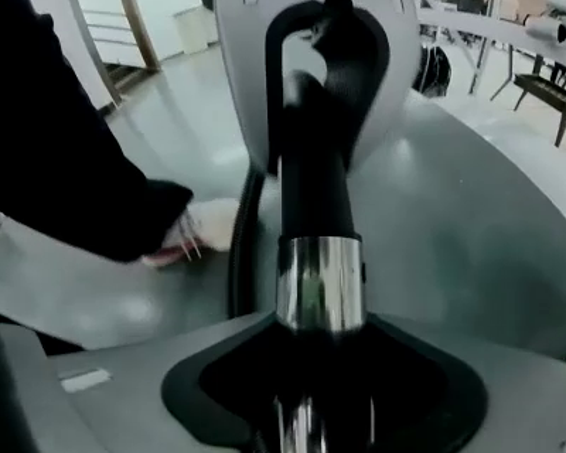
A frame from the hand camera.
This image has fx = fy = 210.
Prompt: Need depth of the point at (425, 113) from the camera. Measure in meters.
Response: 0.511 meters

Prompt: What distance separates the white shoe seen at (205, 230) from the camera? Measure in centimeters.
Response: 37.0 centimeters

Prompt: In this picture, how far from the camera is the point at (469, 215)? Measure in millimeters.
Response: 306 millimeters

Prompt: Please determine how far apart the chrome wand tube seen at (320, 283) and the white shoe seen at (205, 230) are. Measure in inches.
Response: 12.6 inches

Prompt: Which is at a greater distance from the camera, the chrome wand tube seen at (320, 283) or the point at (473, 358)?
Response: the chrome wand tube seen at (320, 283)

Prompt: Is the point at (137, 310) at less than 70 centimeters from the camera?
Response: yes

